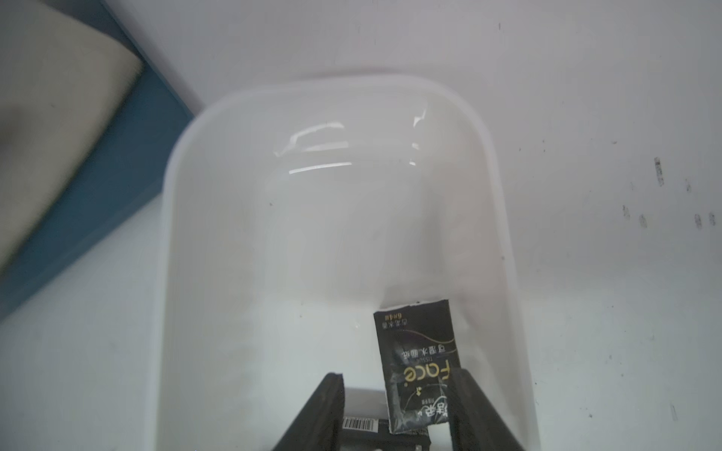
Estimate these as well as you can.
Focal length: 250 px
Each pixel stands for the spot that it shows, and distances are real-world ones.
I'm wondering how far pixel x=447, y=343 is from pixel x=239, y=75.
approx. 24.5 cm
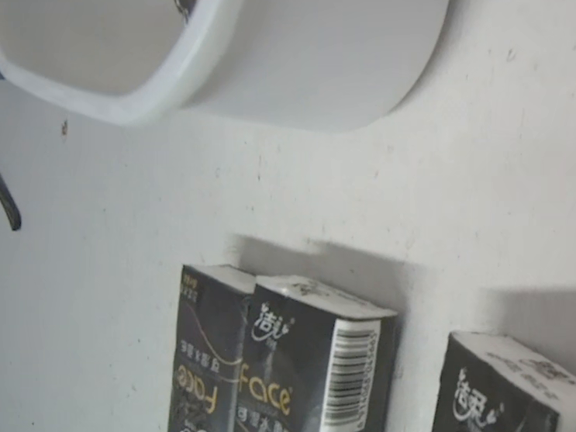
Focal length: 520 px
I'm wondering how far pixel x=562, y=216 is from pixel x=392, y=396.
approx. 7.3 cm
